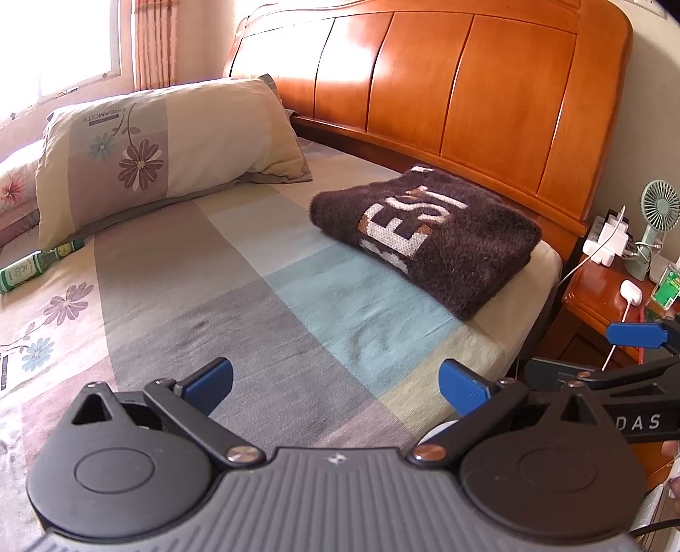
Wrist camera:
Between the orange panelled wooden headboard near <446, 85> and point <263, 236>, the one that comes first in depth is point <263, 236>.
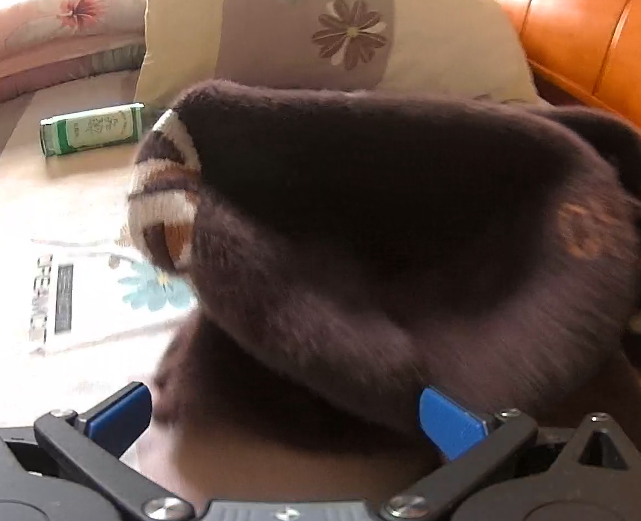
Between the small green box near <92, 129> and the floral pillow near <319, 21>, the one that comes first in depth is the small green box.
